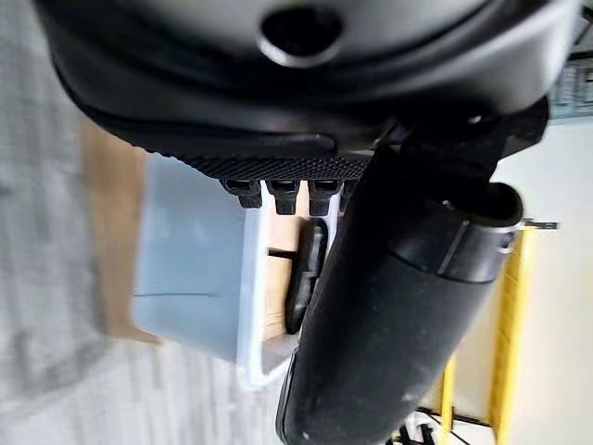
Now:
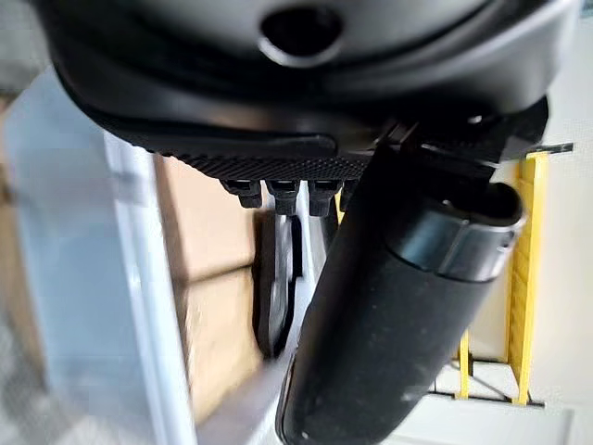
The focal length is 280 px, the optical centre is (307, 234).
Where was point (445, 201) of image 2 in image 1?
on the gripper
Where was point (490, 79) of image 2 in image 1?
on the gripper
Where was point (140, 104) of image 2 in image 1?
on the gripper
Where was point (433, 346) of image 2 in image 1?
on the gripper
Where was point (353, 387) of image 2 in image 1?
on the gripper
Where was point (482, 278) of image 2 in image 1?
on the gripper
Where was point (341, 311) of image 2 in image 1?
on the gripper
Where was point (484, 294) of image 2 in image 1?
on the gripper
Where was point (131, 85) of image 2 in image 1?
on the gripper
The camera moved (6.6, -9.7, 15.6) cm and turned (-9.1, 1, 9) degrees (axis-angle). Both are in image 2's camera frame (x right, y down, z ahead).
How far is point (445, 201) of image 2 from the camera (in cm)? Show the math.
Match in image 1: it moves with the camera, so can't triangulate
Depth ≈ 5.8 cm
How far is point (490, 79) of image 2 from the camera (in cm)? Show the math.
Match in image 1: it moves with the camera, so can't triangulate
Depth ≈ 5.4 cm
